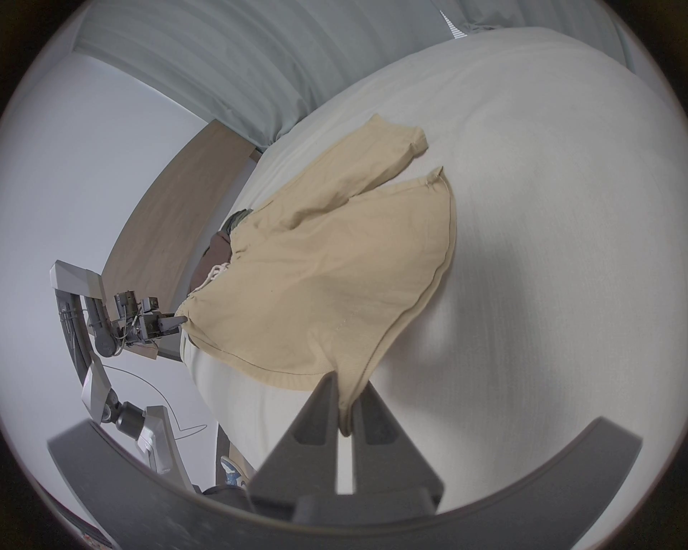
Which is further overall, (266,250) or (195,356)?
(195,356)

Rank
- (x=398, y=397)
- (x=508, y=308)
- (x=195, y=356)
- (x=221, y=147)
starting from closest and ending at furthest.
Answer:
(x=508, y=308) < (x=398, y=397) < (x=195, y=356) < (x=221, y=147)

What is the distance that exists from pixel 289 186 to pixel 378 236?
0.332 m

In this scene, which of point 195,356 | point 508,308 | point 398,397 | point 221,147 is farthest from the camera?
point 221,147

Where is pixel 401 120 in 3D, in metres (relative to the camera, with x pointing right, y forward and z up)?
(0.105, 0.266, 0.279)

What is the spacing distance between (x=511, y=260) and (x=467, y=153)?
5.26 inches

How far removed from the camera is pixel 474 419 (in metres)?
0.086

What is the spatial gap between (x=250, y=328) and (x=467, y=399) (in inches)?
10.12

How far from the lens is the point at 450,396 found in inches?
4.02

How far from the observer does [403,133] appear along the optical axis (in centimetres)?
22.0

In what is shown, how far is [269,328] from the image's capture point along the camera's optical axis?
8.47 inches

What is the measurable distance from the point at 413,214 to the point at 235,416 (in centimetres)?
38.8

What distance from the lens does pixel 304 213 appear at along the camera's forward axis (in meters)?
0.262

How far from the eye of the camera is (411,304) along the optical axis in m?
0.119

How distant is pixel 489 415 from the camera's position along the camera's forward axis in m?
0.081

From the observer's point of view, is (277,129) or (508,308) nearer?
(508,308)

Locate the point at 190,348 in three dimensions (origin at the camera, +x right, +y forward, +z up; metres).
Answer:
(-0.577, 0.551, -0.277)

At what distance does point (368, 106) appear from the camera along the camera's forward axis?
392 millimetres

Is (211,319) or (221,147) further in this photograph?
(221,147)

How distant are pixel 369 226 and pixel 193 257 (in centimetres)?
104.2

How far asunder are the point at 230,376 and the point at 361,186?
15.29 inches

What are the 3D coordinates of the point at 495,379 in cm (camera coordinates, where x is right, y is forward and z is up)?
(9.8, 8.9, -6.7)

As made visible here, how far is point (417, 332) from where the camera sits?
0.136 m
